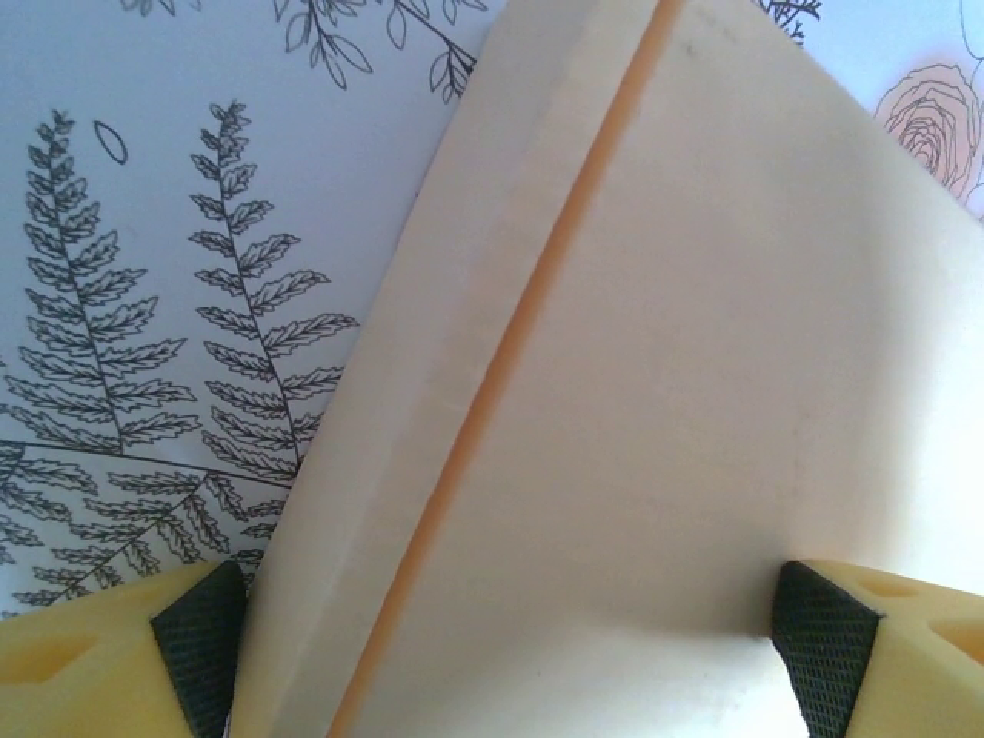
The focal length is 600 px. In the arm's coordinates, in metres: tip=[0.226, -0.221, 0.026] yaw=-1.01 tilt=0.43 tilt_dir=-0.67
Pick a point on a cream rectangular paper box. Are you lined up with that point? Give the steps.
Cream rectangular paper box: at (671, 349)
Going straight down, the gripper lands at: (508, 589)
Offset right in the picture ≈ 0.023 m
Offset up in the picture ≈ 0.037 m
Picture right, in the arm's axes = (cos(yaw), sin(yaw)) = (cos(-1.01), sin(-1.01)) = (0.532, -0.847)
Picture up, in the arm's axes = (-sin(yaw), cos(yaw)) = (0.847, 0.532)
Move = offset right × picture right + offset up × picture up = 0.023 × (0.532, -0.847) + 0.037 × (0.847, 0.532) = (0.044, 0.000) m
Goal = tip + move = (0.226, -0.221) + (0.044, 0.000) = (0.270, -0.221) m
Distance to move = √(0.044² + 0.000²) = 0.044 m
Lined up (within 0.02 m)? 0.044 ≥ 0.02, so no
